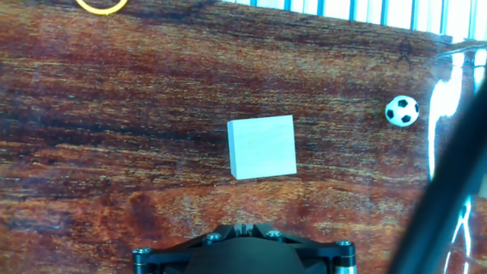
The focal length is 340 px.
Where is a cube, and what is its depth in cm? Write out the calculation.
Position in the image: (262, 147)
Opposite edges: (259, 118), (264, 176)
Span in pixels = √((264 − 259)² + (176 − 118)²) = 58 px
Physical span ≈ 5.8 cm
Distance = focal length × physical span ÷ span in pixels = 340 × 5.8 ÷ 58 = 34.0 cm
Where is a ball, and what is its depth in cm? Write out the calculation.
Position in the image: (402, 110)
Opposite edges: (401, 95), (401, 126)
Span in pixels = 126 − 95 = 31 px
Physical span ≈ 3.6 cm
Distance = focal length × physical span ÷ span in pixels = 340 × 3.6 ÷ 31 = 39.5 cm
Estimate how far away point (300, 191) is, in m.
0.41
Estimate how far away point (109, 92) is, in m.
0.38
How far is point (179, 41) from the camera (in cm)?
38.5
